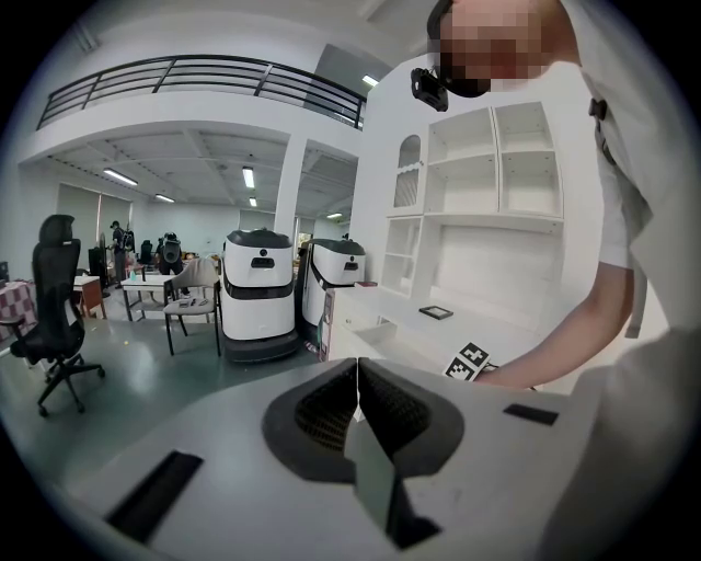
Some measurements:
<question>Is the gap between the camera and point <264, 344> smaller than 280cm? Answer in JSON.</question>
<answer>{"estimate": true}</answer>
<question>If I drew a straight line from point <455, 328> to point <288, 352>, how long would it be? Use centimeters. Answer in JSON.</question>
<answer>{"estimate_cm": 128.1}</answer>
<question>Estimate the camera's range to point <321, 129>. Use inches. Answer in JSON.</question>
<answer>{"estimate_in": 65.6}</answer>
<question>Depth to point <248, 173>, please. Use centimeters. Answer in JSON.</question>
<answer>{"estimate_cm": 245.5}</answer>
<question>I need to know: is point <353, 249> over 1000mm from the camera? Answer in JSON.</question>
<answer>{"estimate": true}</answer>
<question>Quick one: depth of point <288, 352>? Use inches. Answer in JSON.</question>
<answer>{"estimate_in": 51.5}</answer>
